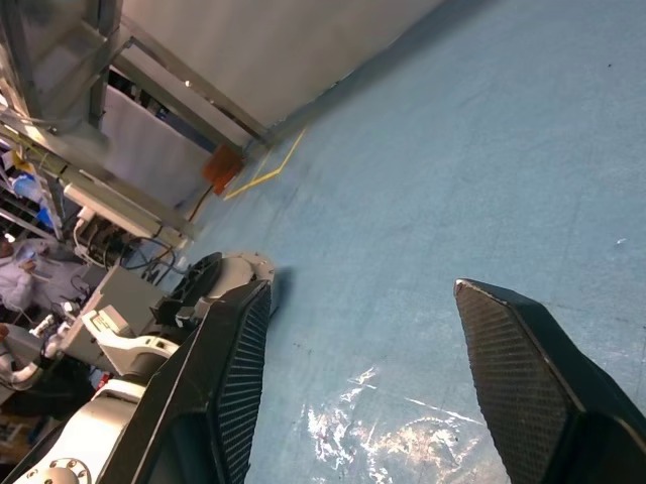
Of pixel x=382, y=458 and pixel x=216, y=142, which sits deeper in the scene? Use a full sentence.
Given pixel x=382, y=458 and pixel x=216, y=142, the farther one from the lens is pixel x=216, y=142.
How much further away from here is pixel x=373, y=395 than pixel x=604, y=231? In cm, please. Use a full sentence.
The range offset of pixel x=373, y=395 beyond pixel x=604, y=231 is 5.5 cm.
Tell which is farther away: pixel x=444, y=379 or pixel x=299, y=342. Use a full sentence.
When pixel x=444, y=379 and pixel x=299, y=342 are compared by camera distance, the farther is pixel x=299, y=342.
Find the depth of pixel x=139, y=213. In cm, please. Use a full sentence.
From the viewpoint of this photo, pixel x=139, y=213 is 89.0 cm away.
What's the distance between pixel x=604, y=231 and pixel x=139, y=213? In cm, please. Use a full sentence.
Going straight from pixel x=604, y=231 to pixel x=139, y=213 covers 89.1 cm.
Calculate the distance from pixel x=382, y=458 to pixel x=299, y=342. In cm, please. Use a full sentence.
The distance from pixel x=382, y=458 to pixel x=299, y=342 is 13.1 cm.
